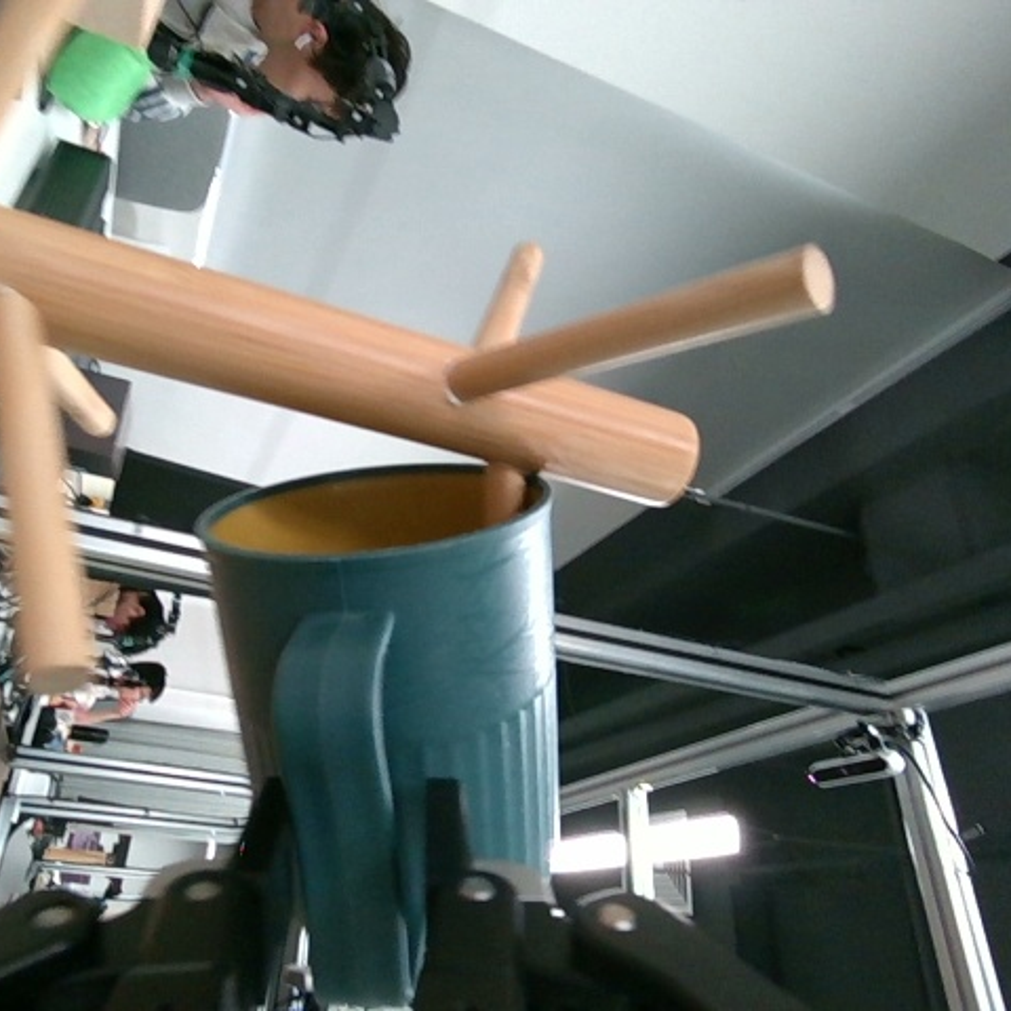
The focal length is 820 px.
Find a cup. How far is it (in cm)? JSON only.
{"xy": [388, 616], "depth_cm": 14.2}
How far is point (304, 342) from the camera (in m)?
0.171
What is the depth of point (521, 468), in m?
0.194
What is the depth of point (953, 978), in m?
0.995
